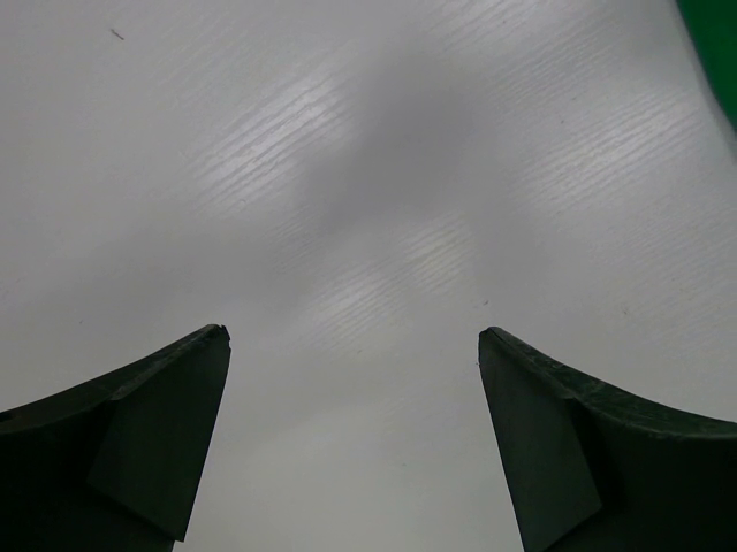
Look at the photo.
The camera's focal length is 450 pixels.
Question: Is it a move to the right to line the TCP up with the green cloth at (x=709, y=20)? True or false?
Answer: True.

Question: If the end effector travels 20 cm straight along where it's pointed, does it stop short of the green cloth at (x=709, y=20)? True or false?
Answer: False.

